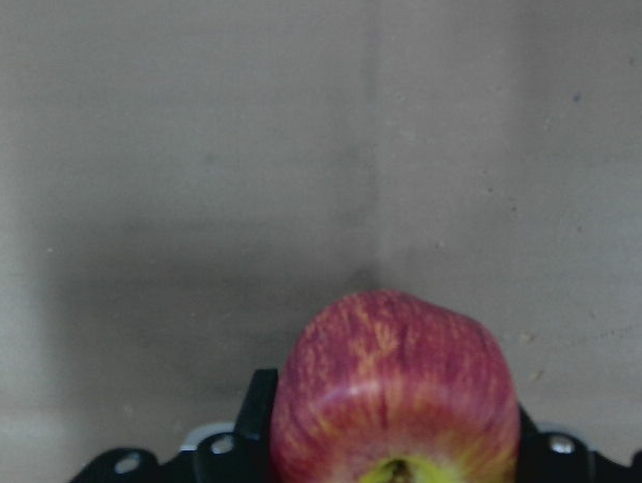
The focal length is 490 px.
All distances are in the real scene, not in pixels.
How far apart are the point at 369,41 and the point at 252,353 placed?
0.10m

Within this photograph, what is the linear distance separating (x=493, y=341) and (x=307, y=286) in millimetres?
57

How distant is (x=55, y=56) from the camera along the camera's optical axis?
5.36 inches

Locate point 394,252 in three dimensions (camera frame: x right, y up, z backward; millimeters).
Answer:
(22, -3, -146)

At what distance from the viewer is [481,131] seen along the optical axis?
137 millimetres

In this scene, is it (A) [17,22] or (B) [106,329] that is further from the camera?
(B) [106,329]

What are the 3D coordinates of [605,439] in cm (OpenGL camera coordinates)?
(9.4, -6.5, -16.0)

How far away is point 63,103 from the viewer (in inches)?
5.48

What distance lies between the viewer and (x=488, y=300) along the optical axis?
149mm

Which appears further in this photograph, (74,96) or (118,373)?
(118,373)

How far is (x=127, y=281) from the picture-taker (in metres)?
0.15

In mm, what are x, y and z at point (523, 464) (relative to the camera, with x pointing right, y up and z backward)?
(43, -47, -103)

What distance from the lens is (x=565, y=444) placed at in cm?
10.3

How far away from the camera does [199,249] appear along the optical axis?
0.486ft

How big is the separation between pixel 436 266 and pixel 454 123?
0.138 feet

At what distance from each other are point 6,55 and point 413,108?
0.373ft

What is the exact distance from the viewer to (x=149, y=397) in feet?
0.53

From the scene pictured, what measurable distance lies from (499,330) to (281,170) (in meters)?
0.08

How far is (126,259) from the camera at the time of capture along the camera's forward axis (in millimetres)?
150

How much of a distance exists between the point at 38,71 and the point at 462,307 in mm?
140
